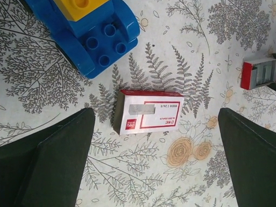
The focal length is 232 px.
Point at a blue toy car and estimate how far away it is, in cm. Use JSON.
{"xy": [78, 53], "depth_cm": 15.2}
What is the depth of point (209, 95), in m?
0.282
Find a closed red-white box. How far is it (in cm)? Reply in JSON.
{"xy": [149, 112], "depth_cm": 21.7}
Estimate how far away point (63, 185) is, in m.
0.102
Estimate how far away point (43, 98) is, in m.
0.177
